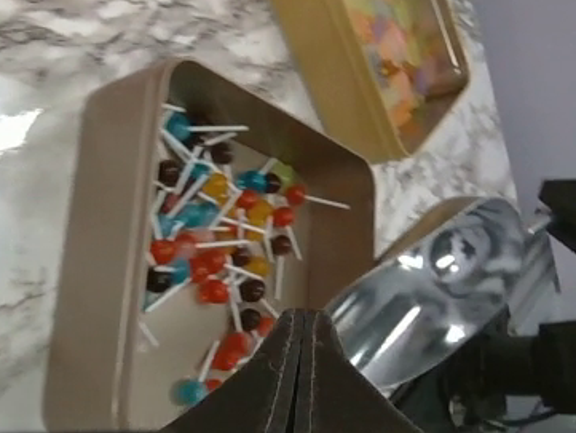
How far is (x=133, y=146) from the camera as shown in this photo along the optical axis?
0.283 m

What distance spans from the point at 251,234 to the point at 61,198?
119 mm

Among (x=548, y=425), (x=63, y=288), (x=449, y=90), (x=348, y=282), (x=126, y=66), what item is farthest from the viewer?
(x=548, y=425)

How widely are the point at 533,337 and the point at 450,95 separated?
25.2 cm

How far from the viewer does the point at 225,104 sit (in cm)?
34.9

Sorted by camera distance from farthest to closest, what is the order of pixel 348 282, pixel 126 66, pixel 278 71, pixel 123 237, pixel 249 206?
pixel 278 71 > pixel 348 282 > pixel 249 206 > pixel 126 66 > pixel 123 237

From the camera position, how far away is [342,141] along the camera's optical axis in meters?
0.480

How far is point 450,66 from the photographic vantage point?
0.586 m

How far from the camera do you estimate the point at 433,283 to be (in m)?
0.250

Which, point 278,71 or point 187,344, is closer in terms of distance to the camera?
point 187,344

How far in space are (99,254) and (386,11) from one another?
0.386m

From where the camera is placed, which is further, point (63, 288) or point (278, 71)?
point (278, 71)

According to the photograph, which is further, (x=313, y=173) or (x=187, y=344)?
(x=313, y=173)

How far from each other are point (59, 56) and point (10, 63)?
0.027 meters

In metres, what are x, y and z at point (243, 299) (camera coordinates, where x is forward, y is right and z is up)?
(0.383, -0.027, -0.051)

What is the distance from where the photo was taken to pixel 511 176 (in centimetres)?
81.3

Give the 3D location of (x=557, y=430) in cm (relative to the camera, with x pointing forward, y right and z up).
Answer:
(68.2, 30.8, -24.5)

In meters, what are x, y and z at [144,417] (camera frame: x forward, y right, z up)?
(0.323, -0.073, -0.104)

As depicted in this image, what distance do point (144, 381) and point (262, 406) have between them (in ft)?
0.841

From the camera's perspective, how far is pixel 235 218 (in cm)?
37.7

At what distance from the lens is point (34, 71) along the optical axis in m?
0.305

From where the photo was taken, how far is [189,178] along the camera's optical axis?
13.81 inches

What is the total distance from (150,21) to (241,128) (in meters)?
0.079
